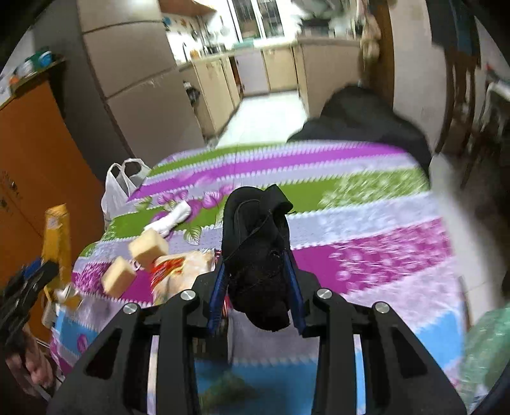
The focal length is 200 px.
1. i need the depth for the black cloth shoe at (245, 209)
Answer in millimeters.
110 mm from the camera.
2. How much is the width of the black cloth shoe at (245, 209)? Answer in millimeters.
33 mm wide.
